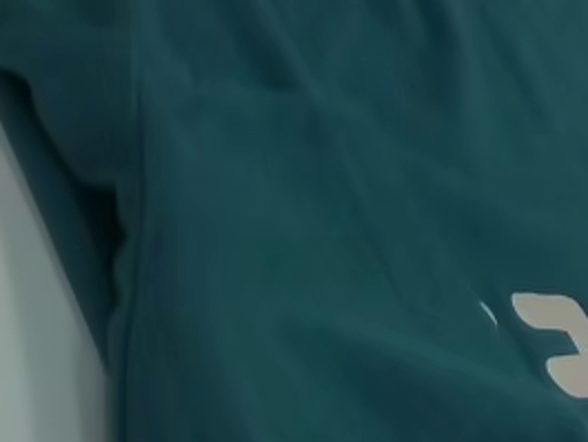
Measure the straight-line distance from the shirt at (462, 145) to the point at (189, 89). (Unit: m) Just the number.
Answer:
0.106
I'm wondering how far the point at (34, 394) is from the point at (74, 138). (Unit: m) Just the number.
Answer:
0.065
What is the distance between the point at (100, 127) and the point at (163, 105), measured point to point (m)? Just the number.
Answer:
0.014
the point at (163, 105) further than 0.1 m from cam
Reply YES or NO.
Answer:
YES
